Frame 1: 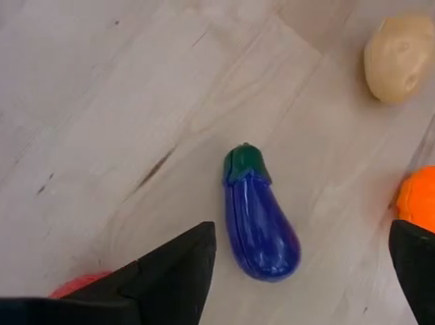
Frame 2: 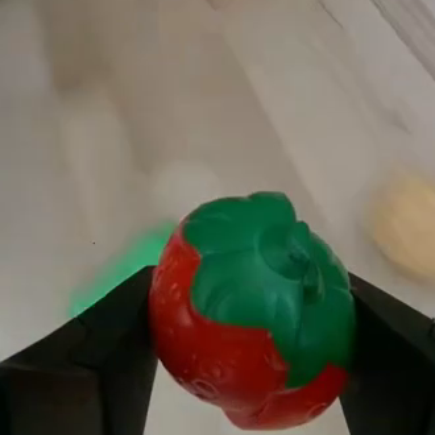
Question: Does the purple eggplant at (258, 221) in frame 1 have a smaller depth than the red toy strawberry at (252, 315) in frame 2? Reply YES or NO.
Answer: NO.

